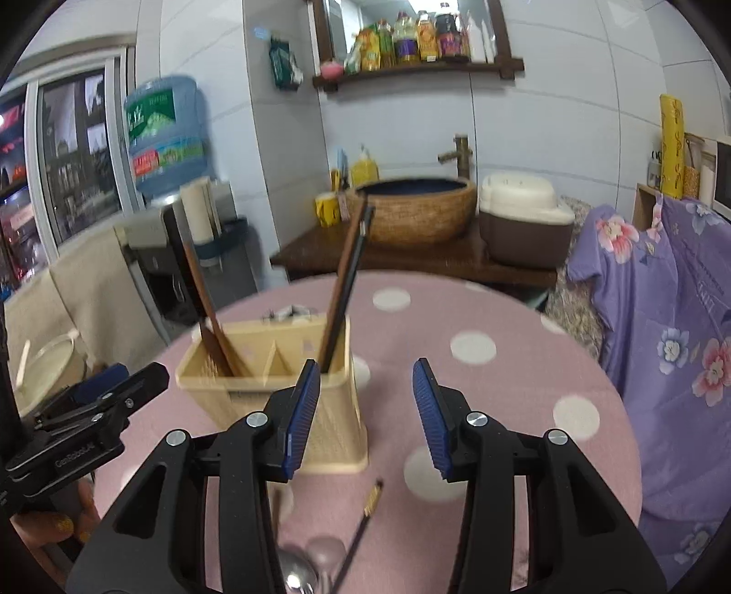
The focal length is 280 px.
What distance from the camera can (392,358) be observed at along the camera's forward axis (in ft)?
1.323

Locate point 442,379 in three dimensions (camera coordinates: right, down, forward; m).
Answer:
(0.103, 0.113, 0.356)

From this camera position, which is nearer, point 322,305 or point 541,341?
point 541,341

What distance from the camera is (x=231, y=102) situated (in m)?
0.650

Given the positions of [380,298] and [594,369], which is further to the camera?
[380,298]

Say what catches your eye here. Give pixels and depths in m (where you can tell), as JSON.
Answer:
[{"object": "dark chopstick", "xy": [347, 283], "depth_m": 0.221}, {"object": "woven basin", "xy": [411, 210], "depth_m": 0.644}, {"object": "purple floral cloth", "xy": [662, 320]}, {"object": "beige utensil holder", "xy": [273, 370], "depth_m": 0.235}, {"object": "rice cooker", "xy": [525, 219], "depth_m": 0.493}]

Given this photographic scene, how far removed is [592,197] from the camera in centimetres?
76.4

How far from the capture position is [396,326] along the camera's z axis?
0.465 metres

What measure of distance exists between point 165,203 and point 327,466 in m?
0.794

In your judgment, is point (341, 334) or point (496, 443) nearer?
point (496, 443)

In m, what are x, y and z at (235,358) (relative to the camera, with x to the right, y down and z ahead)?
(-0.128, 0.063, 0.249)

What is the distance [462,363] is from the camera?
0.376 metres

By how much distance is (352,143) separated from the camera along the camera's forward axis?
100.7cm

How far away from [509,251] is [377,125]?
0.722 meters

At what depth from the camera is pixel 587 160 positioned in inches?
27.66

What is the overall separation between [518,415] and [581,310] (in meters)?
0.445

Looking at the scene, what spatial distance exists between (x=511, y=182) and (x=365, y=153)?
62.5cm

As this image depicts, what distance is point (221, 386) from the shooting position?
0.179 metres
